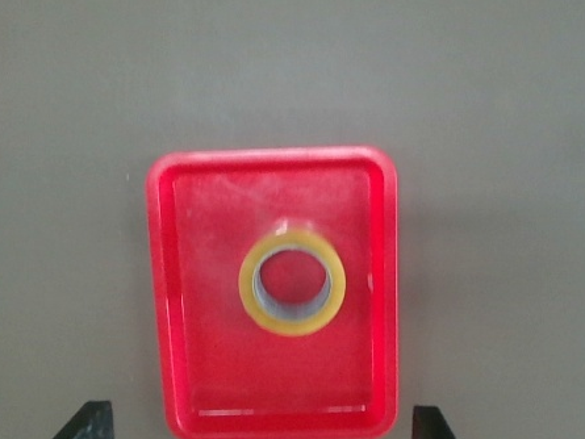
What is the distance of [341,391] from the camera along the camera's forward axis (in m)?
0.600

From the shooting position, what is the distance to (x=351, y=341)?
59.2cm

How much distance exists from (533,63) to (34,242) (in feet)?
1.934

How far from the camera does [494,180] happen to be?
56.4 centimetres

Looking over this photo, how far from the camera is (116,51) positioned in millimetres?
555

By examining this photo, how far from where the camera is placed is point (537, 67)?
0.546 meters

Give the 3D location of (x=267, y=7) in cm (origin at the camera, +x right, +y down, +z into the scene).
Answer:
(-2.6, -22.5, 54.5)

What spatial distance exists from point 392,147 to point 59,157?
37.0cm

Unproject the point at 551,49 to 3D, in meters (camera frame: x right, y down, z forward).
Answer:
(0.279, -0.183, 0.544)

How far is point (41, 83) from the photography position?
561 millimetres

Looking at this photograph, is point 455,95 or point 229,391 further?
point 229,391

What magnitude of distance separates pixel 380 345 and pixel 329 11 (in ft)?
1.226

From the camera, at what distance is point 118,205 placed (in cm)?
57.7

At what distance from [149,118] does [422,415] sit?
1.620ft

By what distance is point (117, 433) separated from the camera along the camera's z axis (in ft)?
2.019

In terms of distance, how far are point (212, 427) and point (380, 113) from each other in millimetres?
408

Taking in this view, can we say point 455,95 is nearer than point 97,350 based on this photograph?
Yes

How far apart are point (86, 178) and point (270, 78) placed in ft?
0.767

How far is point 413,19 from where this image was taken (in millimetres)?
543

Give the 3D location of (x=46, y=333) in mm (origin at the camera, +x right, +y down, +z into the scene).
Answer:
(-290, 135, 600)
